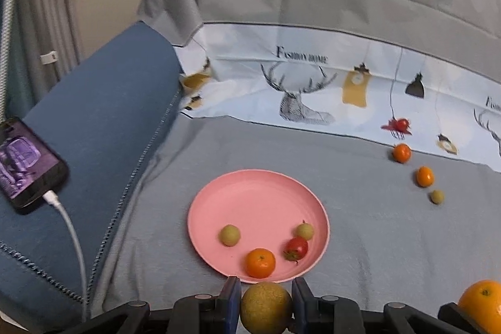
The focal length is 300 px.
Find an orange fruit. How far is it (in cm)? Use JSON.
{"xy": [402, 152], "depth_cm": 56.6}
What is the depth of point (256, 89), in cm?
68.4
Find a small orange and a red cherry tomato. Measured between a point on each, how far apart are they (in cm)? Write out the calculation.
Small orange: at (260, 263), depth ≈ 37.6 cm
Red cherry tomato: at (297, 248), depth ≈ 40.5 cm
Difference across the image ≈ 5.1 cm
Depth difference = 40.5 - 37.6 = 2.9 cm
Distance = √(difference across the image² + depth difference²) = √(5.1² + 2.9²) = 5.9 cm
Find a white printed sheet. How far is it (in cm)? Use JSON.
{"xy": [316, 77], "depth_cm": 67.2}
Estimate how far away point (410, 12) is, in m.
0.558
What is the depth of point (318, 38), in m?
0.617
